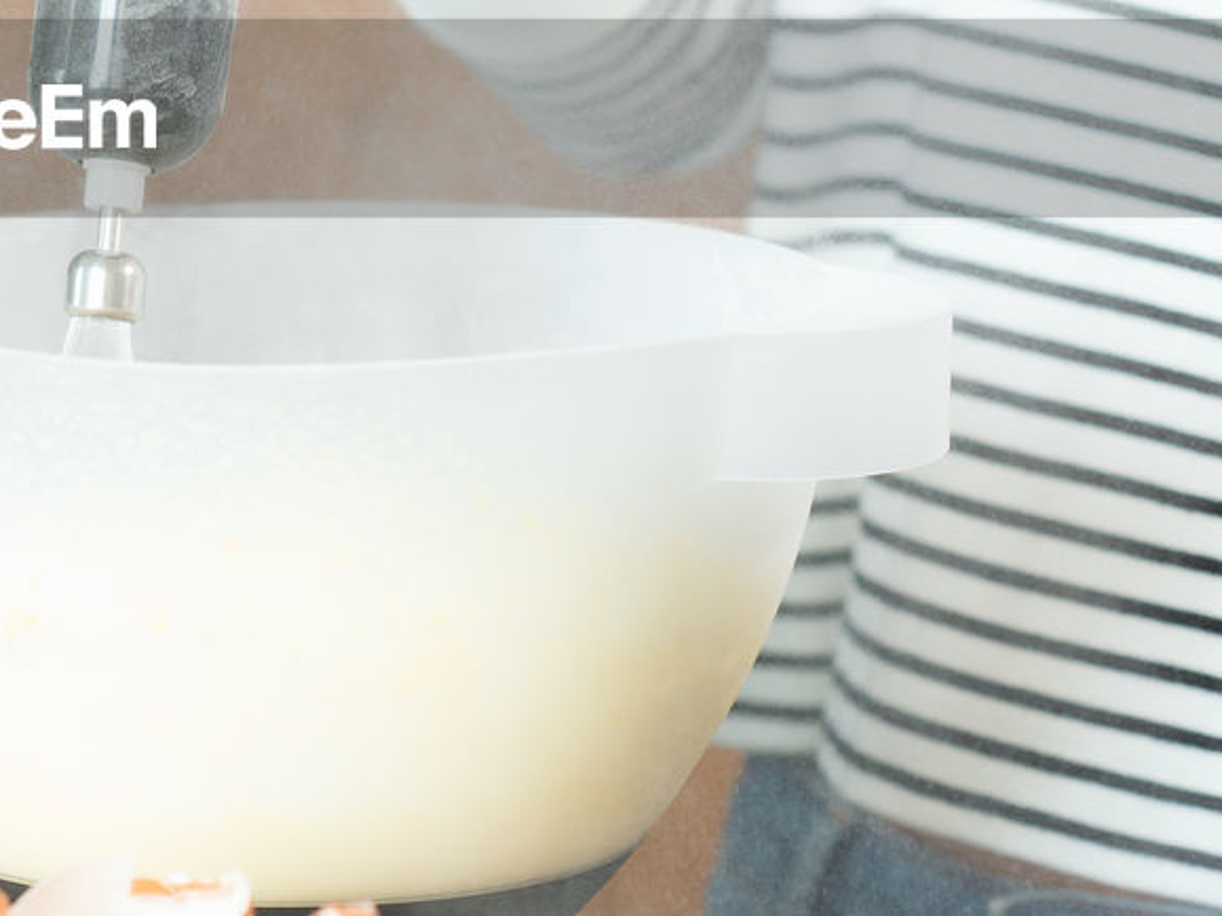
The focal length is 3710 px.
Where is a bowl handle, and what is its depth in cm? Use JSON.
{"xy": [836, 399], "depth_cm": 73.5}
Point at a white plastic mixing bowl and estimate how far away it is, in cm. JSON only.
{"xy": [298, 526], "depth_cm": 72.0}
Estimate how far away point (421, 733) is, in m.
0.735
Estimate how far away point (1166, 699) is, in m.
0.914
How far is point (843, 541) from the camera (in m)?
0.974
